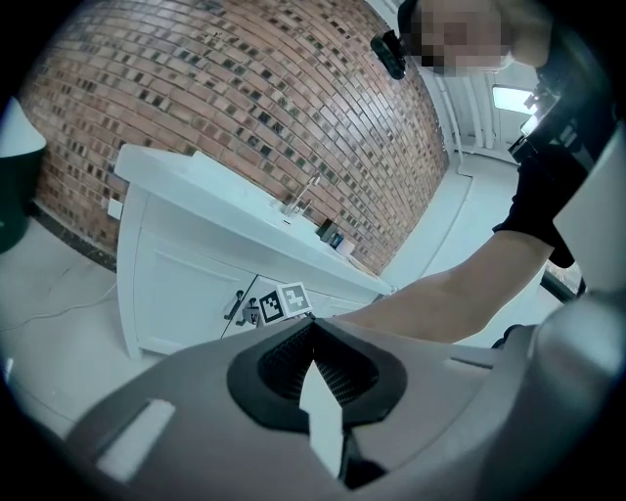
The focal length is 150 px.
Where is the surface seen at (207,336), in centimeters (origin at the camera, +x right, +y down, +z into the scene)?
(-35.1, 29.3, 38.8)

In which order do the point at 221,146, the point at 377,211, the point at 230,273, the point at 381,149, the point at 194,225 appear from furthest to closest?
1. the point at 377,211
2. the point at 381,149
3. the point at 221,146
4. the point at 230,273
5. the point at 194,225

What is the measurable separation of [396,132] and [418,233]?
110.5 centimetres

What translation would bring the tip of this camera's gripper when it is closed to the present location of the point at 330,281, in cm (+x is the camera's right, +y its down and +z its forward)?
(4.8, 5.7, 37.5)

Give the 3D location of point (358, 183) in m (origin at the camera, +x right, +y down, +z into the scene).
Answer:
(0.304, -0.438, 0.927)

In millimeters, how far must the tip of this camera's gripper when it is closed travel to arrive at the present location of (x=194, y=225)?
301

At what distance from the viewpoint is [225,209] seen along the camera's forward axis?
231 millimetres

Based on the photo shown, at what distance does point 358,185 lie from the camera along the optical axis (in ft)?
3.058

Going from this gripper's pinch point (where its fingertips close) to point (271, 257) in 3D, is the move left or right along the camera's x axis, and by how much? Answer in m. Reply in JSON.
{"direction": "left", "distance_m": 0.112}

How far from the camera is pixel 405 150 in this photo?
95.6 cm

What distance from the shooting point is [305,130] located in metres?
0.635

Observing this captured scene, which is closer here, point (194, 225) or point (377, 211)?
point (194, 225)

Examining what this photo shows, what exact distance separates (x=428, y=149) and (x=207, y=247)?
185.4 cm

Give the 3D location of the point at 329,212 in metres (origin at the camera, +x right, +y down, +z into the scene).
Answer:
(0.103, -0.230, 0.938)

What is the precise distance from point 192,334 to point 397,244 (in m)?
1.797

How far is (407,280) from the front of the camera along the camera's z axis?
140.0 cm

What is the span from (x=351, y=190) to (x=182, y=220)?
0.926 meters

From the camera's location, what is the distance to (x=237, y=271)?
0.338 m

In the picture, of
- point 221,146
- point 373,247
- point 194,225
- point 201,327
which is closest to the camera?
point 194,225

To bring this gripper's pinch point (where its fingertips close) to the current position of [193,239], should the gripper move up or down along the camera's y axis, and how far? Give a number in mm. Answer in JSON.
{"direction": "up", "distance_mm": 72}

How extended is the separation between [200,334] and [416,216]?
198.0cm

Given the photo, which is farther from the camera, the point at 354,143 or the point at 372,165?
the point at 372,165

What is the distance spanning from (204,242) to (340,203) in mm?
835

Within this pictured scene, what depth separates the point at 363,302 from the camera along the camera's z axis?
2.281 ft

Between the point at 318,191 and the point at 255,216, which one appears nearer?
the point at 255,216

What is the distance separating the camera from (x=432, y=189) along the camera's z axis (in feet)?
4.539

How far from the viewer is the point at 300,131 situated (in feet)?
2.062
